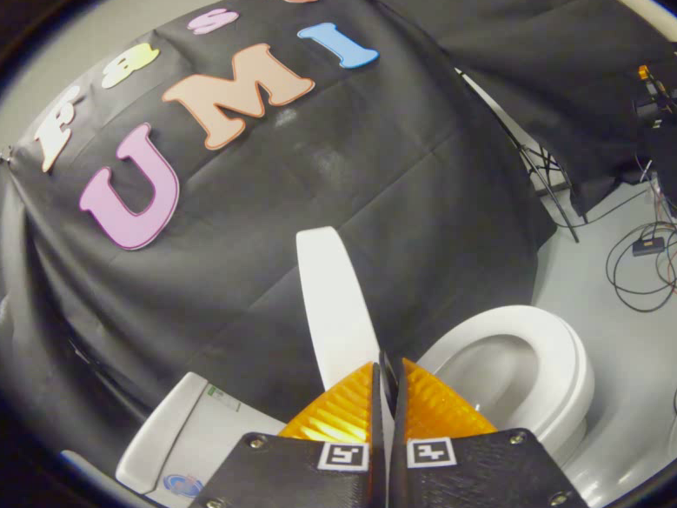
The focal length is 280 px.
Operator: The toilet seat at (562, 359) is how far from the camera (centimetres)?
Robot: 23.1 centimetres from the camera.
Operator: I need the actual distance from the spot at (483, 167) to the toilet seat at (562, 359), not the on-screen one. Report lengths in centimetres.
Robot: roughly 74.7 centimetres
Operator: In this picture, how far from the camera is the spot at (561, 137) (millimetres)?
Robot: It's about 816 millimetres away.
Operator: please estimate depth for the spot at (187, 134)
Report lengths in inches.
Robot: 24.1 inches or so.
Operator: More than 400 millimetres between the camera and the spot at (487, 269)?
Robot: yes
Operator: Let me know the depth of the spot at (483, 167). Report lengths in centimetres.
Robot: It's 78.2 centimetres away.
